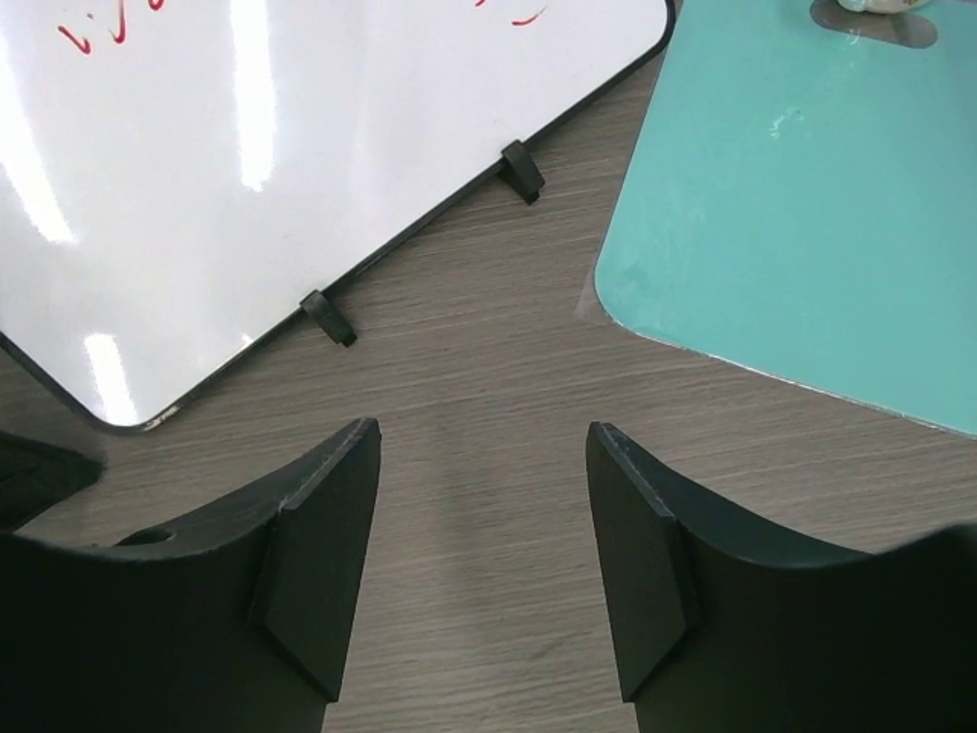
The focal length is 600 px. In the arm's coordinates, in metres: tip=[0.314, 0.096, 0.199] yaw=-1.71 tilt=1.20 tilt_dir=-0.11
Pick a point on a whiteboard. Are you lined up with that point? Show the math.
Whiteboard: at (208, 159)
Going straight down, the gripper lands at: (513, 506)
Offset right in the picture ≈ -0.152 m
Offset up in the picture ≈ 0.167 m
Picture right, in the arm's axes = (cos(yaw), sin(yaw)) = (cos(-1.71), sin(-1.71)) = (-0.139, -0.990)
Picture up, in the arm's axes = (-sin(yaw), cos(yaw)) = (0.990, -0.139)
Move = offset right * picture right + offset up * picture up = -0.152 * (-0.139, -0.990) + 0.167 * (0.990, -0.139) = (0.186, 0.127) m
Goal = tip + move = (0.314, 0.096) + (0.186, 0.127) = (0.500, 0.223) m
Distance to move = sqrt(0.186^2 + 0.127^2) = 0.225 m
Lined up (within 0.02 m)? 0.225 >= 0.02, so no
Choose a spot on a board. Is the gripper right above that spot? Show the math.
Board: at (791, 240)
Going straight down, the gripper lands at: (513, 506)
Offset right in the picture ≈ 0.170 m
Offset up in the picture ≈ 0.155 m
Picture right, in the arm's axes = (cos(yaw), sin(yaw)) = (cos(-1.71), sin(-1.71)) = (-0.139, -0.990)
Picture up, in the arm's axes = (-sin(yaw), cos(yaw)) = (0.990, -0.139)
Move = offset right * picture right + offset up * picture up = 0.170 * (-0.139, -0.990) + 0.155 * (0.990, -0.139) = (0.130, -0.190) m
Goal = tip + move = (0.314, 0.096) + (0.130, -0.190) = (0.444, -0.094) m
Distance to move = sqrt(0.130^2 + (-0.190)^2) = 0.230 m
Lined up (within 0.02 m)? 0.230 >= 0.02, so no
